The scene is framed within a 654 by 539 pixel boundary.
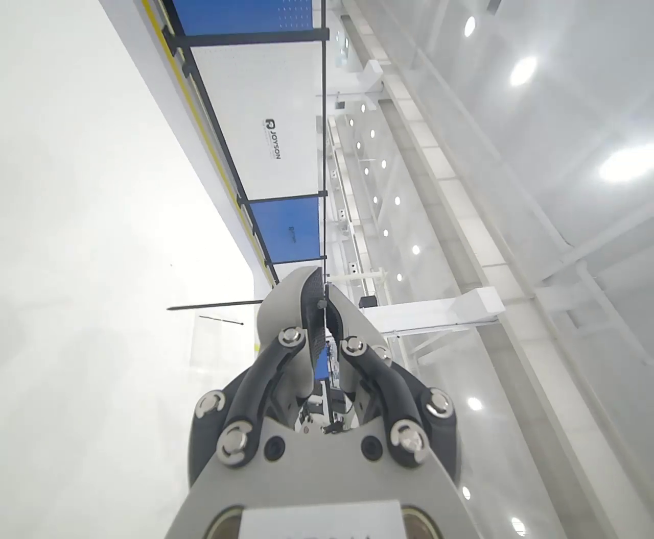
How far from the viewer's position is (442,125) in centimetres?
343.0

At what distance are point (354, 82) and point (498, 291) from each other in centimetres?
429.2

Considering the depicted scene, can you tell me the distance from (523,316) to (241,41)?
312.7 cm

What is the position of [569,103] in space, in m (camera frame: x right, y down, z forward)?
(2.169, -1.444, 1.953)

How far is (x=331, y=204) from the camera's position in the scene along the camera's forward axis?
16.117 feet

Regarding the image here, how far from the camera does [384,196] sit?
461.5cm

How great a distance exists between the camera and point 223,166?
5.900 ft

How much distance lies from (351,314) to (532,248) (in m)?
3.080

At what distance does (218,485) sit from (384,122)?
5.540 meters

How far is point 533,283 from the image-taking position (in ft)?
7.495

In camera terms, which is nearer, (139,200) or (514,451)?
(139,200)

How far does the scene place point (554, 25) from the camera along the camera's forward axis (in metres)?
2.028

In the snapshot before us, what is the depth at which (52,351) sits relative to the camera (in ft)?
0.577

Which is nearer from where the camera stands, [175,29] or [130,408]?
[130,408]

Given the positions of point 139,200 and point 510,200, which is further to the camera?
point 510,200

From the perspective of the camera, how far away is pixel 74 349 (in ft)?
0.633

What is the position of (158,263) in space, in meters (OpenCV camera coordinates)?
(-0.216, -0.010, 0.307)
